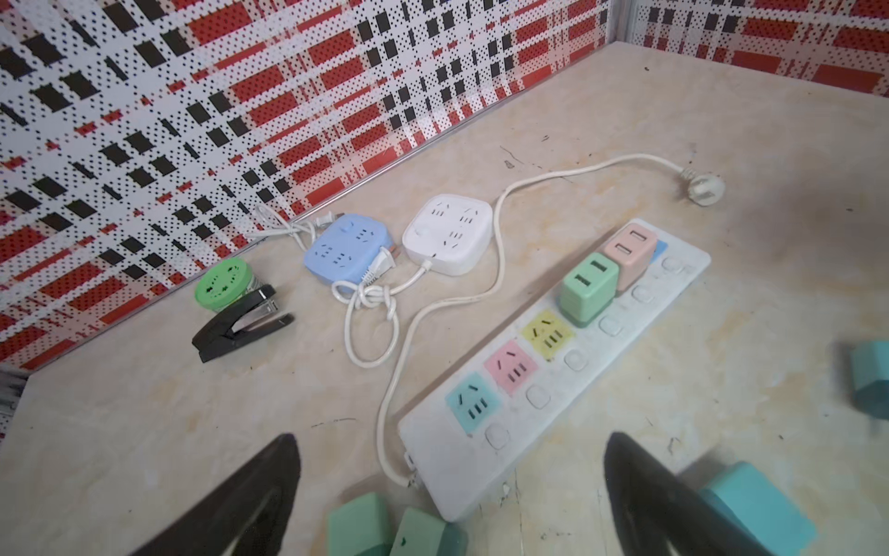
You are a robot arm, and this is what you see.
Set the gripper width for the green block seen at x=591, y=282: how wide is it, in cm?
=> 5.5cm
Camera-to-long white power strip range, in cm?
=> 24.3cm
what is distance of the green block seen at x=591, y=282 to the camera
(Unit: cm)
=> 23.9cm
